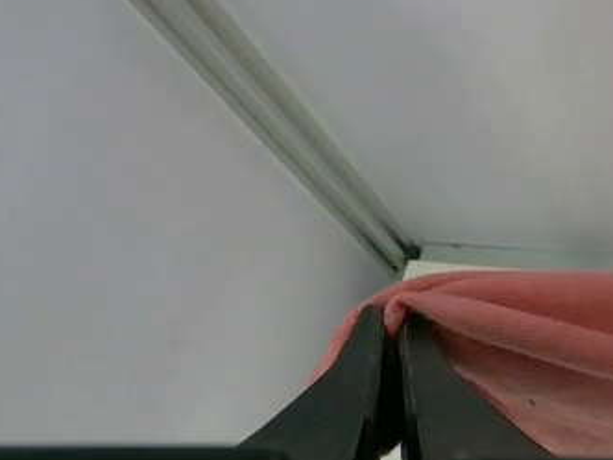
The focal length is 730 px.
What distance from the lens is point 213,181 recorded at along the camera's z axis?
1.679ft

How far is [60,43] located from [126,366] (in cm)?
19.2

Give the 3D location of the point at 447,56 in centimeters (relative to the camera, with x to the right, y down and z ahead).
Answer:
(8.6, -10.6, 43.6)

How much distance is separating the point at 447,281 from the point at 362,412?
0.05 metres

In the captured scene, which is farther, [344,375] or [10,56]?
[10,56]

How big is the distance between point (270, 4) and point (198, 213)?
145 millimetres

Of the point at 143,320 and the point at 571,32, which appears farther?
the point at 143,320

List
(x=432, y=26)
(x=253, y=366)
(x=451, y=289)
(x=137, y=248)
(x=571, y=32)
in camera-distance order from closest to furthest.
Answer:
1. (x=451, y=289)
2. (x=571, y=32)
3. (x=432, y=26)
4. (x=137, y=248)
5. (x=253, y=366)

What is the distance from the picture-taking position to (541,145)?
48.4 centimetres

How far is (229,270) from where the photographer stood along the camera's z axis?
0.53 metres

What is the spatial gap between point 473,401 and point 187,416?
435mm

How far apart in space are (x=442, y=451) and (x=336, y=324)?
56.9 cm

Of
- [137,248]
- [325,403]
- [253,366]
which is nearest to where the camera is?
[325,403]

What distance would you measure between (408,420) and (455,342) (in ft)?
0.15

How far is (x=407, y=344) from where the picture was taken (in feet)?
0.40

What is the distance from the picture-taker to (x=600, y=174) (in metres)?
0.49

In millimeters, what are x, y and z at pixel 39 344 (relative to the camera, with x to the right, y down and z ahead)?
(-143, 62, 414)

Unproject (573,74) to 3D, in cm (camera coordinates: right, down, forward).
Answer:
(15.7, -9.1, 41.1)

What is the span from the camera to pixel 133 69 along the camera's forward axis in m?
0.46

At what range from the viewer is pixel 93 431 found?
444 millimetres

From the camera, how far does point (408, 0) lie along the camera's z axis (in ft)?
1.33

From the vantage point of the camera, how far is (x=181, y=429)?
0.50 metres
